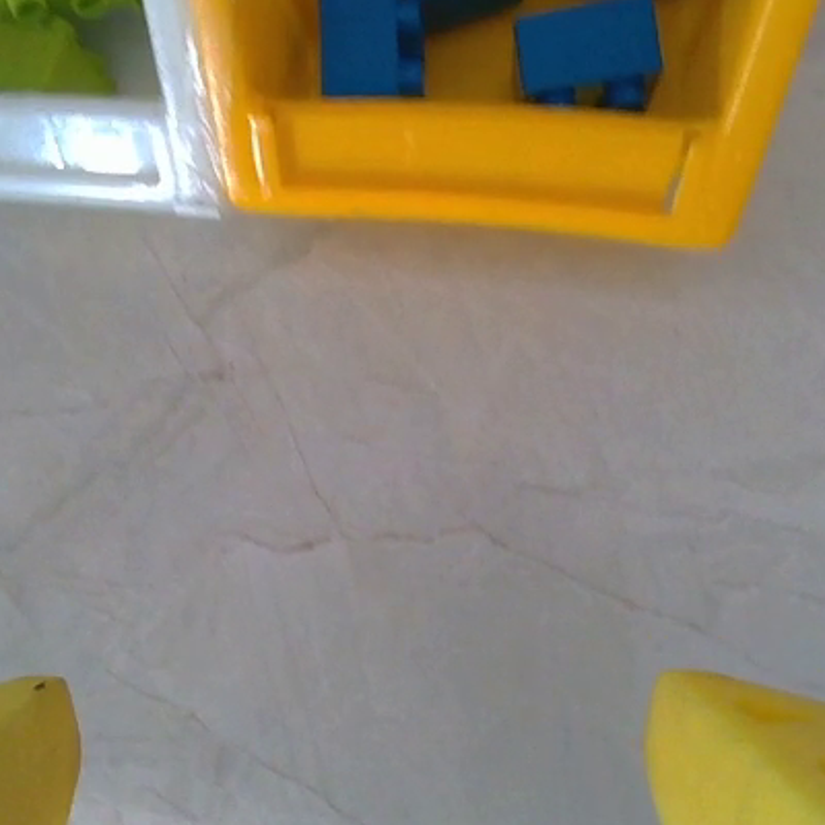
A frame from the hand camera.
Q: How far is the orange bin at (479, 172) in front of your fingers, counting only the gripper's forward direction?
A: The orange bin at (479, 172) is 121 mm ahead.
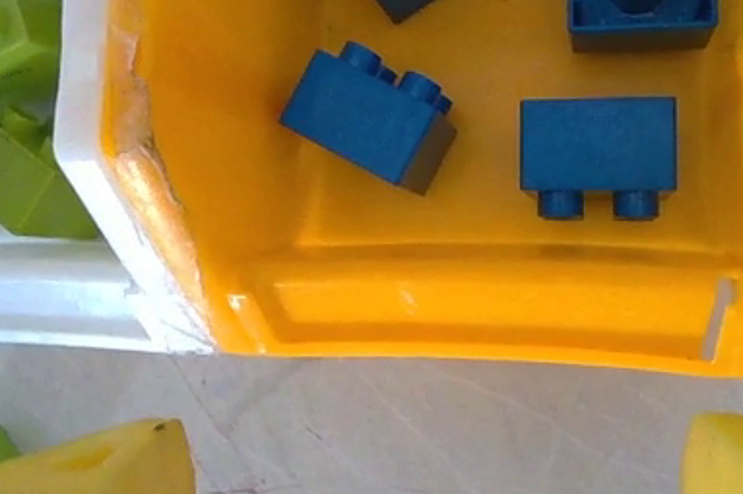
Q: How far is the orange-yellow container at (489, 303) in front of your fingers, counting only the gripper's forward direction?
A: The orange-yellow container at (489, 303) is 55 mm ahead.
